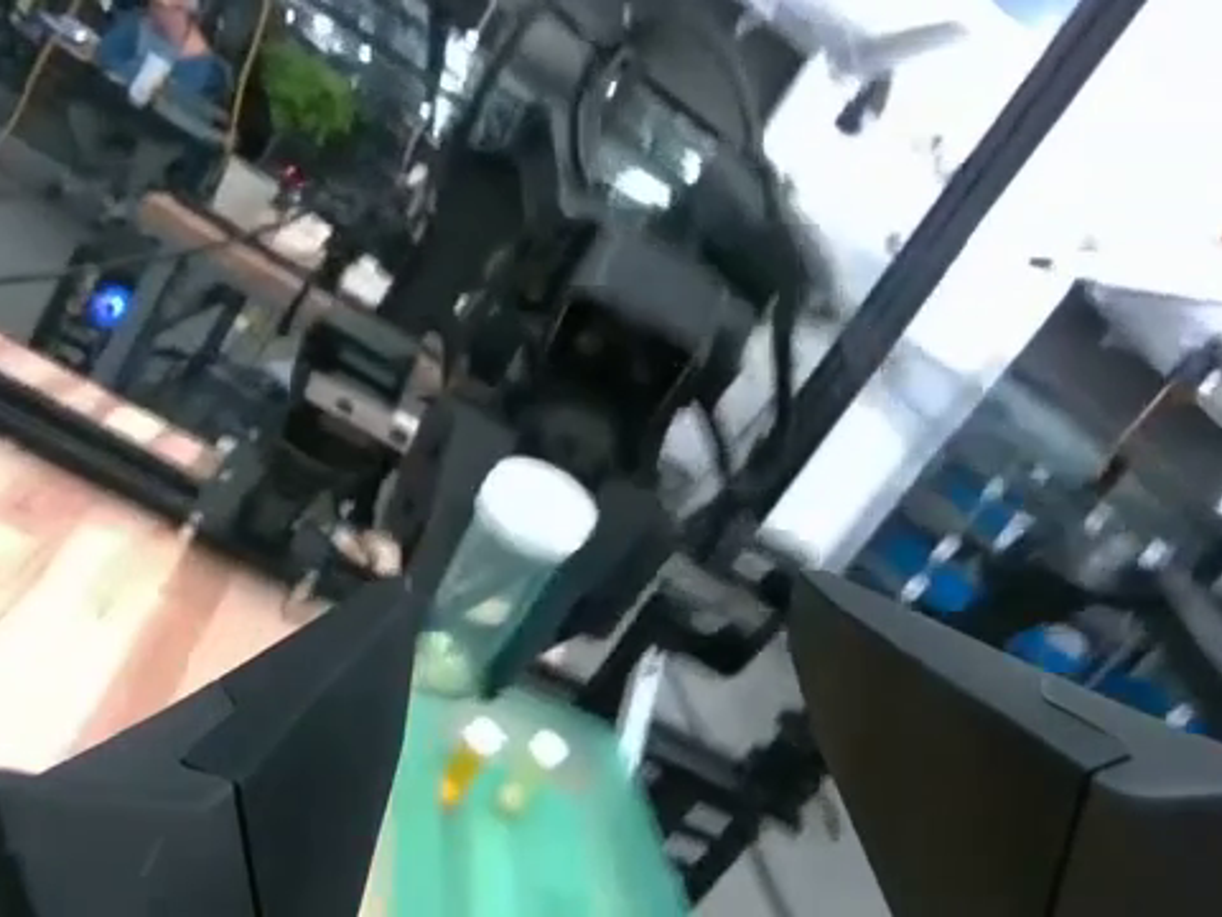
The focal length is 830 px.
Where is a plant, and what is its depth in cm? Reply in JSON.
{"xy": [306, 90], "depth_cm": 201.7}
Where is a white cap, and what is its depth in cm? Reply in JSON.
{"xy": [533, 505], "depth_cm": 19.8}
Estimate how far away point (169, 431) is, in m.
0.83
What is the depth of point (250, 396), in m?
2.77
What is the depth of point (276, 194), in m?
2.11
